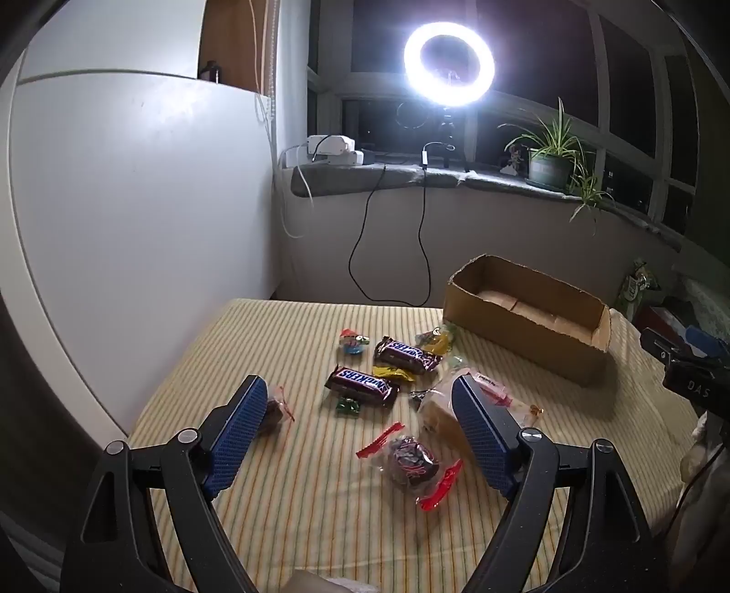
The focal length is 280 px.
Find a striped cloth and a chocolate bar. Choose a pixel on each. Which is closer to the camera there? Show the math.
Striped cloth: pixel (302, 503), depth ~ 18.3 cm
Chocolate bar: pixel (393, 353), depth ~ 32.5 cm
Compare the depths: 18.3 < 32.5
Closer to the camera: striped cloth
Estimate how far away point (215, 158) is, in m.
0.38
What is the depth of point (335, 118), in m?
1.15
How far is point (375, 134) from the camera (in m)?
1.22
